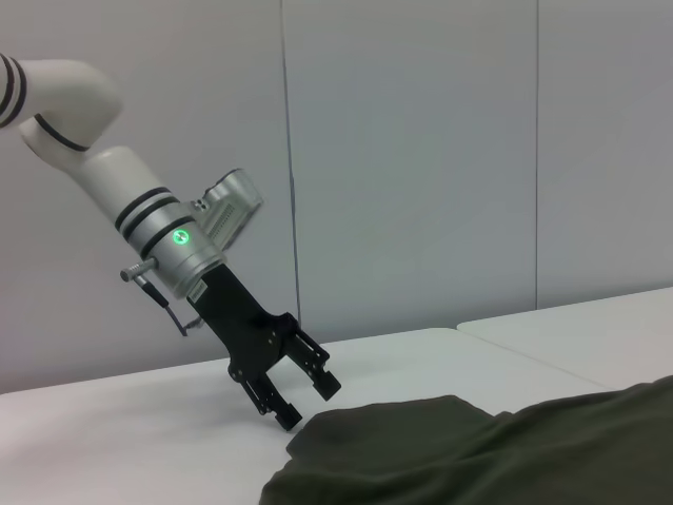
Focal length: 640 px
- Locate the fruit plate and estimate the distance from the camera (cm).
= not found
